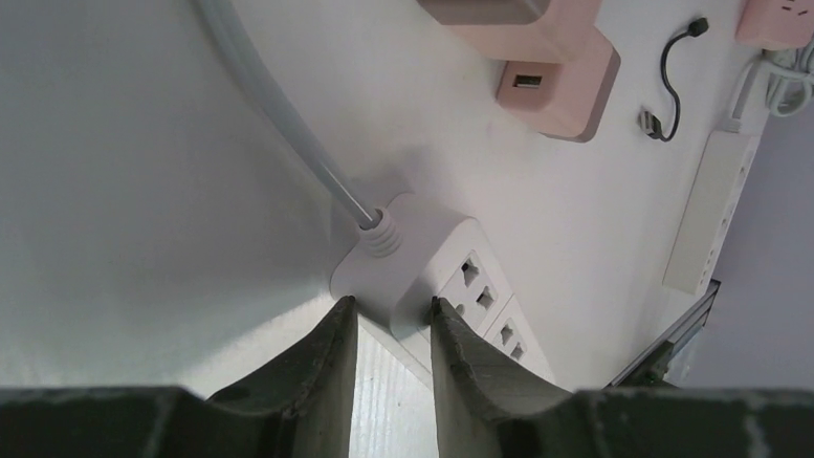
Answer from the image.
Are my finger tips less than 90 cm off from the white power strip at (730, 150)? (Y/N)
Y

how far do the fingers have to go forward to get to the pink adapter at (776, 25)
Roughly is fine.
27 cm

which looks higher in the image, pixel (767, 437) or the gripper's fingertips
the gripper's fingertips

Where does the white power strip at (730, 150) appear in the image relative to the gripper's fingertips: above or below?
above

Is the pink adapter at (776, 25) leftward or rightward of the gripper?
right

